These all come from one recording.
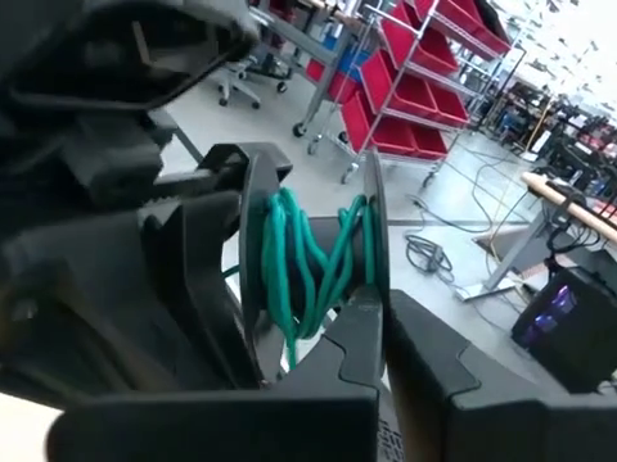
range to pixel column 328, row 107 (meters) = 3.49
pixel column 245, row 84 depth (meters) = 3.74
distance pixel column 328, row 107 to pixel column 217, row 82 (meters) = 0.94
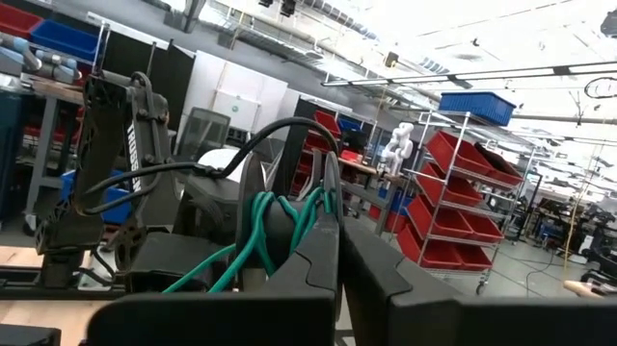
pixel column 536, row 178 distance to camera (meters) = 4.98
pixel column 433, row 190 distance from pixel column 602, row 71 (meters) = 1.81
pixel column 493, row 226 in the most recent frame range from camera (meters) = 3.33
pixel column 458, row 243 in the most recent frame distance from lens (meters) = 3.24
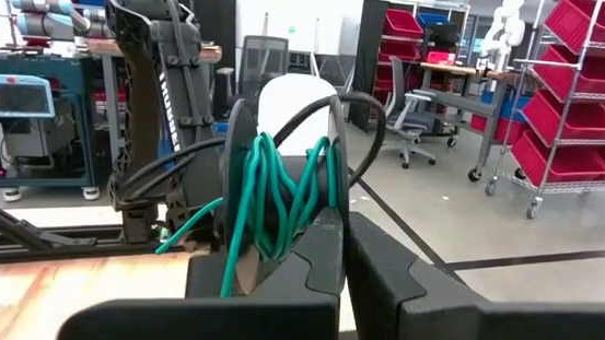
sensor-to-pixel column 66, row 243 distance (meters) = 0.57
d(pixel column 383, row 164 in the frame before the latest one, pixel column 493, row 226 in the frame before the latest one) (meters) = 1.33
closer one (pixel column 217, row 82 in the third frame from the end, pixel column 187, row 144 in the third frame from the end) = pixel column 187, row 144 in the third frame from the end
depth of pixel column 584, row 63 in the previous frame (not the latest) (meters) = 2.75
